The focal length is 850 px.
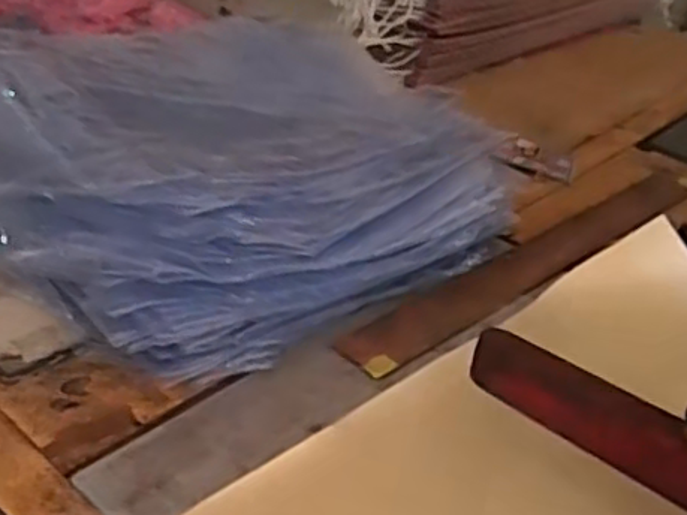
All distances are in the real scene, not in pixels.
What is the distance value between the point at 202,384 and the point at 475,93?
617 millimetres

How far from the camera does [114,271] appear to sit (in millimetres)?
516

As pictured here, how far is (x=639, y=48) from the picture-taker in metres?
1.275

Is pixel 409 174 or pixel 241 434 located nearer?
pixel 241 434

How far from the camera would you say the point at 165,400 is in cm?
53.3

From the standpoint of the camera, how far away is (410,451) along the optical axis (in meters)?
0.504

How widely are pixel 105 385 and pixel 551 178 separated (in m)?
0.508

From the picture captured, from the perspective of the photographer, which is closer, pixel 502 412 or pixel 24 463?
pixel 24 463

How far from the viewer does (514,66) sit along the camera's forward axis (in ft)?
3.747

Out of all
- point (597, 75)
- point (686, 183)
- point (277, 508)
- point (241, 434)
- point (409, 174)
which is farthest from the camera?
point (597, 75)

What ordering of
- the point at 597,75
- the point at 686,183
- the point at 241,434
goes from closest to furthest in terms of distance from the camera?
the point at 241,434
the point at 686,183
the point at 597,75

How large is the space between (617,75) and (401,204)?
678 mm

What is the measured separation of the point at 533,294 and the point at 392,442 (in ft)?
0.724

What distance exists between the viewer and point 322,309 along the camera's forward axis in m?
0.597

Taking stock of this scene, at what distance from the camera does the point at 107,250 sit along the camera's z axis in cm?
51.4

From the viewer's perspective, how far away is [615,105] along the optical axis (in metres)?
1.074

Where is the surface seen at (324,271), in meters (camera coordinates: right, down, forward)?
(-0.013, 0.010, 0.593)

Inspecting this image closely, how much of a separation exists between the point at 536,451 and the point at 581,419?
2.27 inches

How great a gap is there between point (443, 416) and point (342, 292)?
12.5 cm

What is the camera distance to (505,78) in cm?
109.9

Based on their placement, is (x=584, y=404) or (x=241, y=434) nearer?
(x=584, y=404)

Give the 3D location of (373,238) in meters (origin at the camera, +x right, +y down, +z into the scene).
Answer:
(0.022, -0.014, 0.619)

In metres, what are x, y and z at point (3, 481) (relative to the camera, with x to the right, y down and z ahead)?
(-0.187, 0.123, 0.477)
